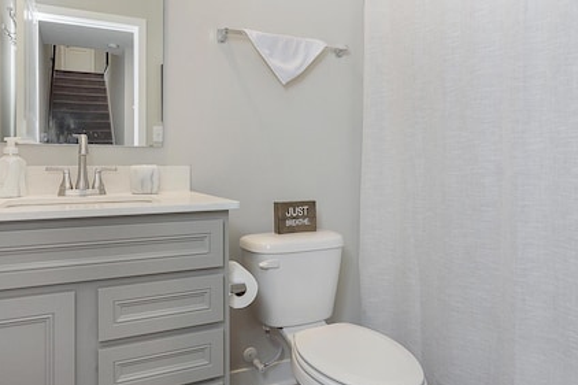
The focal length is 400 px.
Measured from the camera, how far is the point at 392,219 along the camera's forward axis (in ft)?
6.07

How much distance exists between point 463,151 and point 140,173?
121 centimetres

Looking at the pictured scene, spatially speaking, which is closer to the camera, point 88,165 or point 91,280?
point 91,280

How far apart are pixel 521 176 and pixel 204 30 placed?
130 cm

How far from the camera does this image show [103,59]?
1495 mm

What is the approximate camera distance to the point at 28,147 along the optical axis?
4.55 feet

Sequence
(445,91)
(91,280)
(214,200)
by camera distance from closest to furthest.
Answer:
(91,280), (214,200), (445,91)

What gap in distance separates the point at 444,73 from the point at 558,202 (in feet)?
2.02

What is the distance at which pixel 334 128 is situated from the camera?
1981 millimetres

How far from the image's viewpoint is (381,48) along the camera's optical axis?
6.02ft

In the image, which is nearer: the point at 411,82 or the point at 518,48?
the point at 518,48

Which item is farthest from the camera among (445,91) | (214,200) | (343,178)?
(343,178)

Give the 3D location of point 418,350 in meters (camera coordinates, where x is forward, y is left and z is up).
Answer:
(1.77, -0.53, -0.65)

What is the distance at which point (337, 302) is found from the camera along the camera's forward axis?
206 cm

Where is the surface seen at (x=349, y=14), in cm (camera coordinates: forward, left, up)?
(197, -30, 90)

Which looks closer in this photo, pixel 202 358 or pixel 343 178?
pixel 202 358

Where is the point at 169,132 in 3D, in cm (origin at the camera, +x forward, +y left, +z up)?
(160, 50, 25)

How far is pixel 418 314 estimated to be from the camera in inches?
69.4

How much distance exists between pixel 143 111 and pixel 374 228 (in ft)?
3.78

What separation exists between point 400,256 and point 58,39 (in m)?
1.66

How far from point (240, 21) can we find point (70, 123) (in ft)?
2.73

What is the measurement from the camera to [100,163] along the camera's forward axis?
59.2 inches

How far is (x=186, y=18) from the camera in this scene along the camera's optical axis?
1.60 metres
